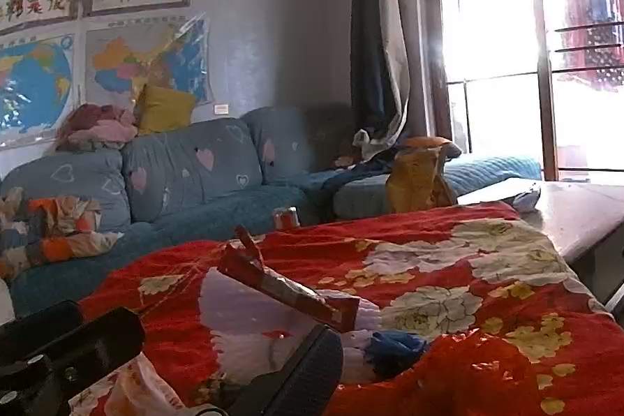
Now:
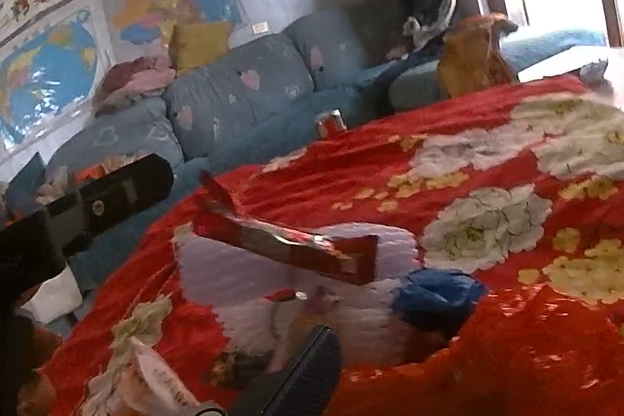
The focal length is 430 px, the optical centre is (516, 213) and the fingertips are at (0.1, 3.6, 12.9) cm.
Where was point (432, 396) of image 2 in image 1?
[400, 399]
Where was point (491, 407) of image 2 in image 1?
[443, 400]
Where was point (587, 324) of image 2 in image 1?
[505, 352]
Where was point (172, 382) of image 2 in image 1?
[167, 390]
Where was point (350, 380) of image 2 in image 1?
[338, 388]
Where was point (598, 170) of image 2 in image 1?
[520, 278]
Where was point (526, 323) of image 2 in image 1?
[470, 347]
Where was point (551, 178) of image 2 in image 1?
[482, 282]
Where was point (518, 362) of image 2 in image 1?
[463, 369]
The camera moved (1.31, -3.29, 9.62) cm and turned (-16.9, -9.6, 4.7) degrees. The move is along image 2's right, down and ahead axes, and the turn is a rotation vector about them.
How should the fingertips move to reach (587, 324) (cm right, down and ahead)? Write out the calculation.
Same point in image 1: (505, 352)
Lens distortion: small
Corrected for the turn = (505, 352) rotated by (16.9, 9.6, -4.7) degrees = (583, 219)
Shift in y = 219 − 324 = -105 px
Pixels from centre = 219 − 213 = 6 px
Depth = (focal length × move down − pixels from centre × move ahead) / shift = (430 × (-3.29) − 6 × 9.62) / (-105) = (-1414.7 − 57.72) / (-105) = -1472.42 / (-105) = 14.0 cm
Right of the camera ≈ 2.4 cm
Down from the camera ≈ 3.8 cm
From the fingertips = (right, down, depth) − fingertips = (2.4, 3.8, 14.0) − (0.1, 3.6, 12.9) = (2.3, 0.2, 1.1) cm
Is that point where the fingertips would close? maybe
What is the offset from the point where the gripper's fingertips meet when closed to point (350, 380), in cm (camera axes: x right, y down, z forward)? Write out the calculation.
Same point in image 1: (338, 388)
Lens distortion: too large to triangulate
Estimated depth ≈ 16.7 cm
Right of the camera ≈ -7.2 cm
Down from the camera ≈ 7.3 cm
From the fingertips = (right, down, depth) − fingertips = (-7.2, 7.3, 16.7) − (0.1, 3.6, 12.9) = (-7.3, 3.7, 3.8) cm
Is that point where the fingertips would close? no
